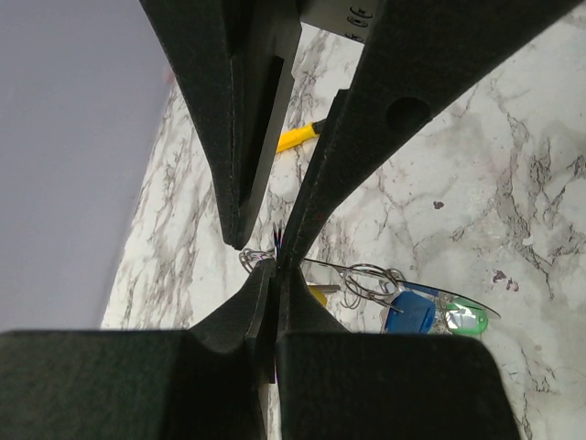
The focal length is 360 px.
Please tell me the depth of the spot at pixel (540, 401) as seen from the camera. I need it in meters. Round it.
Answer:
The spot at pixel (540, 401) sits about 0.23 m away.
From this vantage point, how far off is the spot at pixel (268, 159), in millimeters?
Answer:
117 mm, roughly.
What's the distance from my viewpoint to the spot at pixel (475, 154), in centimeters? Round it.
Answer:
31 cm.
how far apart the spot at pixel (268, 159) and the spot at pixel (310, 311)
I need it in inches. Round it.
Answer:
Roughly 2 in in a straight line.
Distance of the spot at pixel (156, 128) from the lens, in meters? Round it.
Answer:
0.75 m, roughly.
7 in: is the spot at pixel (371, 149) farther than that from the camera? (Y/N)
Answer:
N
